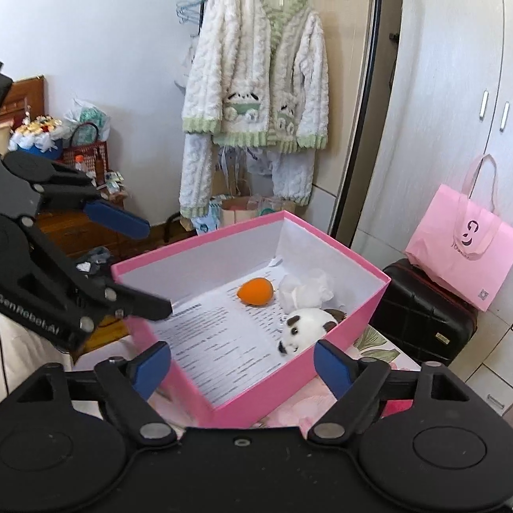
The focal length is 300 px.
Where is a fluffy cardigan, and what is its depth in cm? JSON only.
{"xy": [257, 88], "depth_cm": 81.8}
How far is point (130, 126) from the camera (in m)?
1.249
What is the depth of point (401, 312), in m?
0.773
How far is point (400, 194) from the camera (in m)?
0.861
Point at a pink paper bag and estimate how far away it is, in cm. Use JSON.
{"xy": [461, 243], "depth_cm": 65.7}
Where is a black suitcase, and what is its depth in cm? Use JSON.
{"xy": [428, 321], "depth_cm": 70.9}
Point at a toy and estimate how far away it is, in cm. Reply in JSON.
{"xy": [257, 293], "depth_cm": 42.2}
